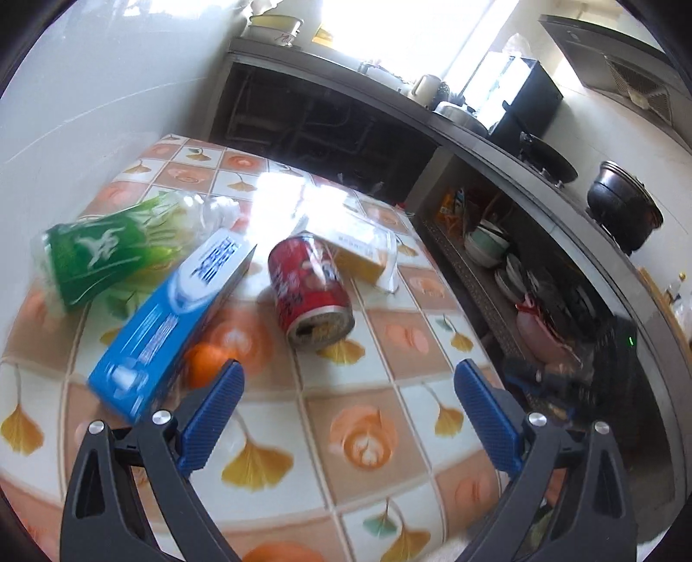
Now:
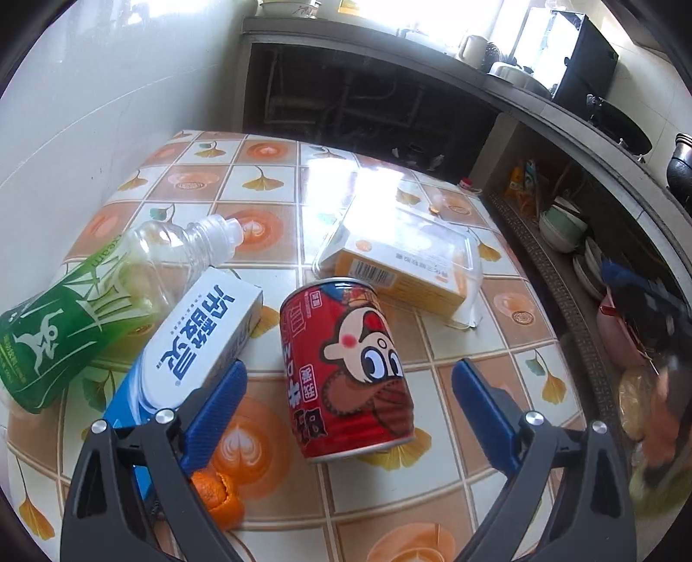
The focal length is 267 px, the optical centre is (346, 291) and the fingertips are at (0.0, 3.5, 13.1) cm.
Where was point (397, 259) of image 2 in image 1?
[339, 240]
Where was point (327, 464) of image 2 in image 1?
[296, 355]
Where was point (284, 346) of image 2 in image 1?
[273, 272]
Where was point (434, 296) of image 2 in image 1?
[363, 267]
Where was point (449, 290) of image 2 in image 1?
[373, 262]
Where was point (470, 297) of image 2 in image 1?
[389, 270]
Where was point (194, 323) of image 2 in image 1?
[214, 255]
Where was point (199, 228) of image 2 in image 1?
[217, 201]
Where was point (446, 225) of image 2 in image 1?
[374, 223]
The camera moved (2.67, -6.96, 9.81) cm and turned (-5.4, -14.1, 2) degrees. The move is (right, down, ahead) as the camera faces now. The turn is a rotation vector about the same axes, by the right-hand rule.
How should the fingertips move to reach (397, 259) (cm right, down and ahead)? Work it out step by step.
Match in image 1: (339, 240)
Lens distortion: small
Without the rotation = (339, 240) rotated by (5.4, 14.1, -2) degrees = (404, 211)
Parallax in y = 211 - 259 = -48 px
Pixels from centre = 211 - 291 = -80 px
Depth = (focal length × move down - pixels from centre × move ahead) / parallax = (267 × (-6.96) - (-80) × 9.81) / (-48) = (-1858.32 - (-784.8)) / (-48) = -1073.52 / (-48) = 22.4 cm
Right of the camera = (x - centre x) × depth / focal length = (397 - 346) × 22.4 / 267 = 4.3 cm
Down from the camera = (y - centre y) × depth / focal length = (259 - 291) × 22.4 / 267 = -2.7 cm
Offset = (right, down, depth) - fingertips = (4.3, -2.7, 22.4) - (0.0, 3.5, 13.1) = (4.3, -6.2, 9.3) cm
Between the fingers? no
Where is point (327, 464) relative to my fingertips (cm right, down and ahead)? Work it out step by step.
Match in image 1: (296, 355)
Lens distortion: too large to triangulate
Depth ≈ 13.7 cm
Right of the camera ≈ -1.1 cm
Down from the camera ≈ 10.5 cm
Offset = (right, down, depth) - fingertips = (-1.1, 10.5, 13.7) - (0.0, 3.5, 13.1) = (-1.1, 7.0, 0.6) cm
Between the fingers? no
